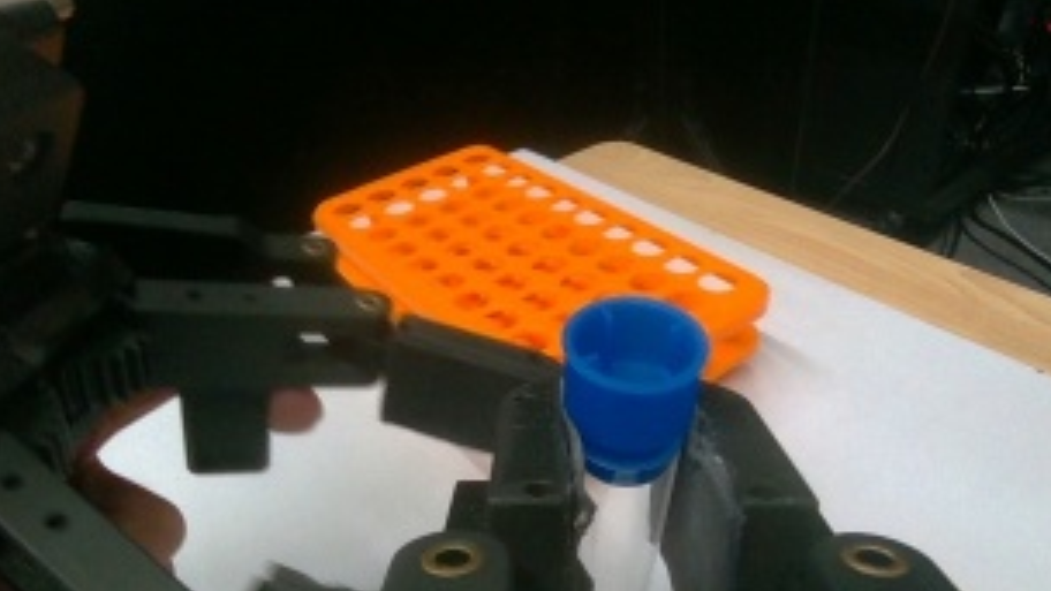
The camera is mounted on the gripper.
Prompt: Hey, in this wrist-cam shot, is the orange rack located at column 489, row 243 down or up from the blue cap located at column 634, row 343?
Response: up

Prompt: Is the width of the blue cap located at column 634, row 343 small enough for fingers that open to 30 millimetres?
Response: Yes.

